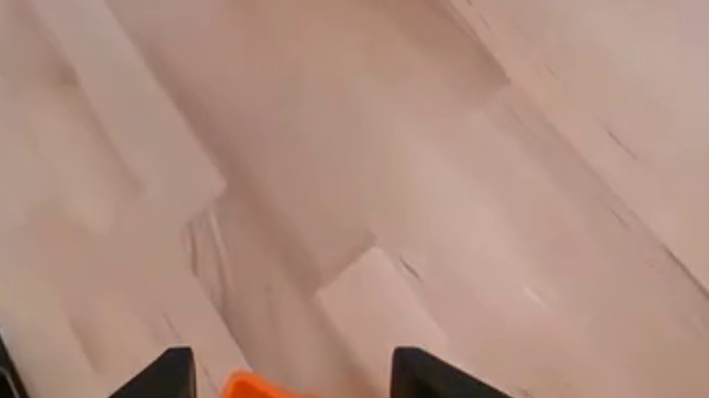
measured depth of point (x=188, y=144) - 15 inches
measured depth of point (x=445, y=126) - 13 inches
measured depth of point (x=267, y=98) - 15 inches
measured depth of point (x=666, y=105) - 12 inches
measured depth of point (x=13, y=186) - 17 inches
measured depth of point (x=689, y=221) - 11 inches
